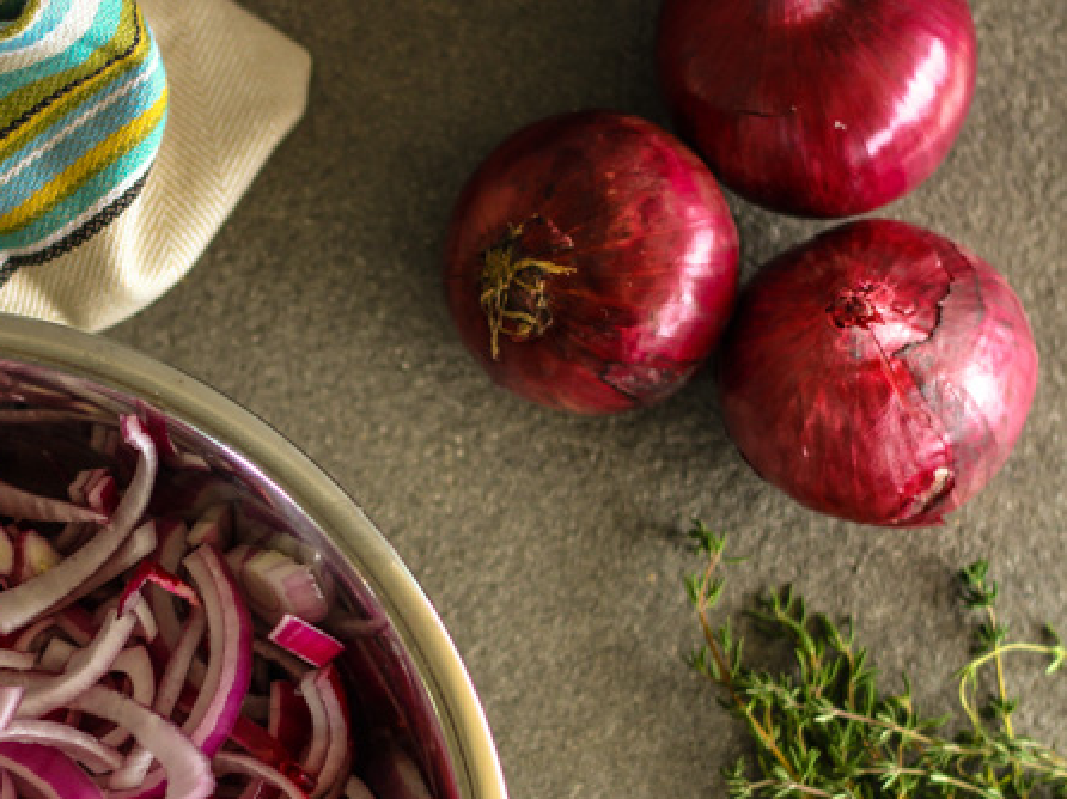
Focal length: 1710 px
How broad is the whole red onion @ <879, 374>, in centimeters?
8 cm.

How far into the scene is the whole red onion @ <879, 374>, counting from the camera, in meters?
0.41 m.

